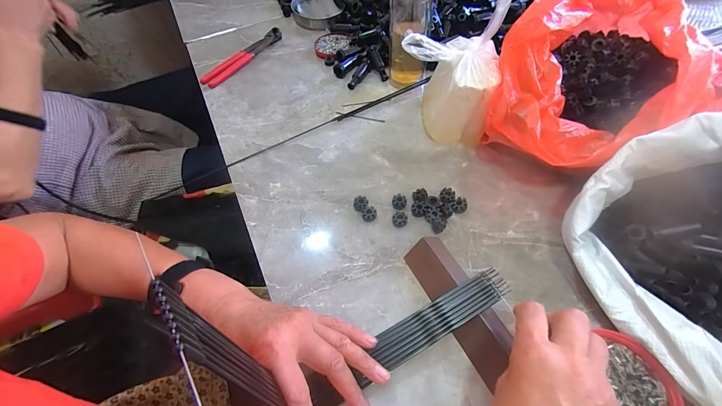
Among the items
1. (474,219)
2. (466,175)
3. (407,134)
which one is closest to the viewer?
(474,219)

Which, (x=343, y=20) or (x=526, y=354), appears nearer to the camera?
(x=526, y=354)

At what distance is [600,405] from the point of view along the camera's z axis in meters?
0.207

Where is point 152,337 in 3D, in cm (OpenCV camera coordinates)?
(-74.0, 47.4, 113.9)

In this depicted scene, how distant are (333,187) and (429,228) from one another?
5.66 inches

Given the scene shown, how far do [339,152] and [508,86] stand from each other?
243 mm

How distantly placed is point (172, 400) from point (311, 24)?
733 millimetres

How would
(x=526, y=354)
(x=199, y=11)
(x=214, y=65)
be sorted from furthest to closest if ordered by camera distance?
(x=199, y=11) > (x=214, y=65) > (x=526, y=354)

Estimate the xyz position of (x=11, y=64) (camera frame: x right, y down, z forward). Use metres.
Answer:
(-0.539, -0.214, 0.497)

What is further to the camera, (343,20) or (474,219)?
(343,20)

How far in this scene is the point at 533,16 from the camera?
396 millimetres

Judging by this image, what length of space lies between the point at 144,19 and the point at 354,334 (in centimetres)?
148.3

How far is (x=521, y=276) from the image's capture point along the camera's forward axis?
356mm

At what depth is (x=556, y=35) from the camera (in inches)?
15.77

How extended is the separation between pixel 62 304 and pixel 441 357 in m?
1.382

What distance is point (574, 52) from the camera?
45.1cm

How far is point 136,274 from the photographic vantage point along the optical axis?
1.075 feet

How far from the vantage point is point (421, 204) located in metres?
0.408

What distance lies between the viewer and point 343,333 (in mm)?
305

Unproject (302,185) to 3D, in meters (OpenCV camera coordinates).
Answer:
(-0.083, -0.025, 0.455)

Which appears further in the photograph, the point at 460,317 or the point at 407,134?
the point at 407,134

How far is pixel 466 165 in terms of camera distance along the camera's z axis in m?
0.455

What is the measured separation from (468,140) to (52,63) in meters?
1.655
